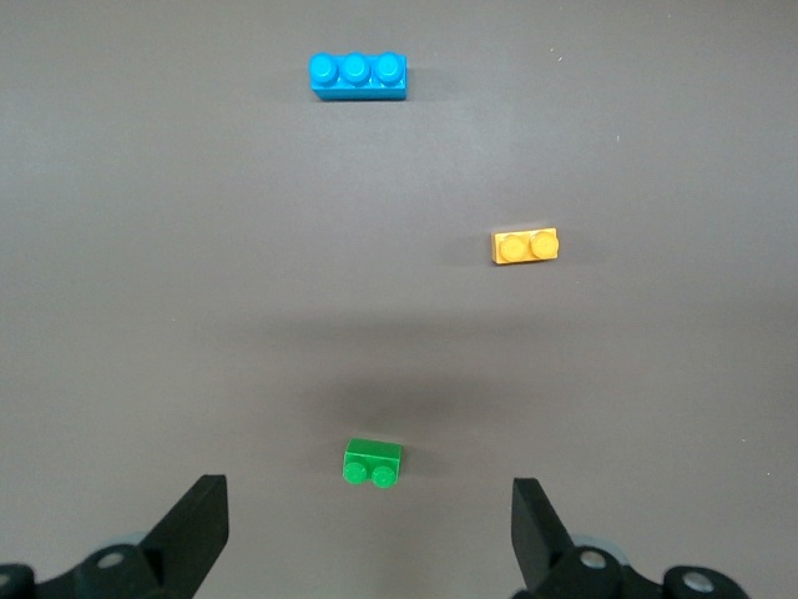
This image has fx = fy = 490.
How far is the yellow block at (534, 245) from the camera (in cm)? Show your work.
Real size ≈ 6.3 cm
Endpoints: (493, 249), (558, 243)
Apparent size = √((558 - 493)² + (249 - 243)²) = 65 px
Depth = focal length · real size / apparent size = 490 · 6.3 / 65 = 47.5 cm
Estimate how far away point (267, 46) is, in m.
0.500
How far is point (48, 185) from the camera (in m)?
0.534
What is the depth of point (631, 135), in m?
0.504
